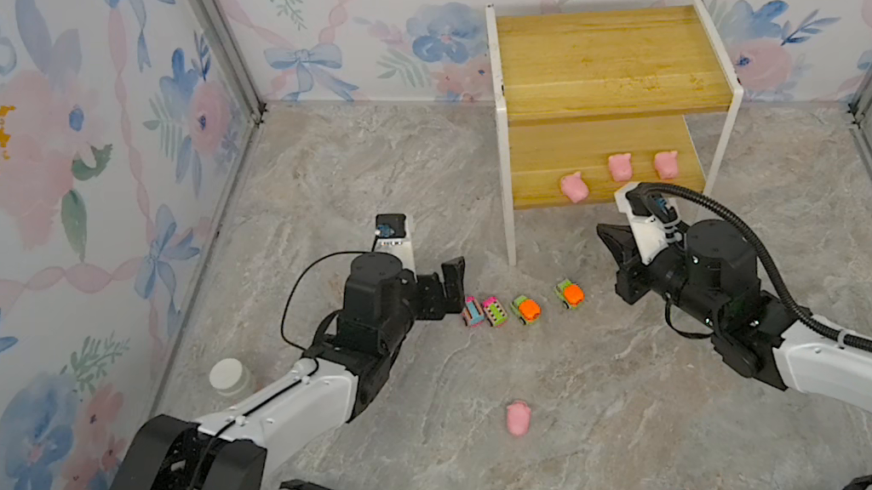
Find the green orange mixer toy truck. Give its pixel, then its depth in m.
(528, 310), 0.930 m
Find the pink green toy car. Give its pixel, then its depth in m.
(496, 315), 0.922 m
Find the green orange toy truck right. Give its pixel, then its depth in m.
(571, 294), 0.948 m
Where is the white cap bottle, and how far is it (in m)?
(226, 376), 0.817 m
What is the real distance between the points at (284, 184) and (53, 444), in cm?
49.4
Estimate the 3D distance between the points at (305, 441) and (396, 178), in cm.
60.3
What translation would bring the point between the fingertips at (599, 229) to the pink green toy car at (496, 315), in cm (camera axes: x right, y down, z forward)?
-13.9, 13.3, 8.8
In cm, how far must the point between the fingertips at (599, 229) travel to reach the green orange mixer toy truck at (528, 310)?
18.4
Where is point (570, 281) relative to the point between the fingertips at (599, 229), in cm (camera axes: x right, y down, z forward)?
-2.8, 9.2, 14.1
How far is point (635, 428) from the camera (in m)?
0.854
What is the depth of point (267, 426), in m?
0.504
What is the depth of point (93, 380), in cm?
80.5
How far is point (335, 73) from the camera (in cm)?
120.6
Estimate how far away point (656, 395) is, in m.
0.882
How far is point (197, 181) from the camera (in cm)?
108.2
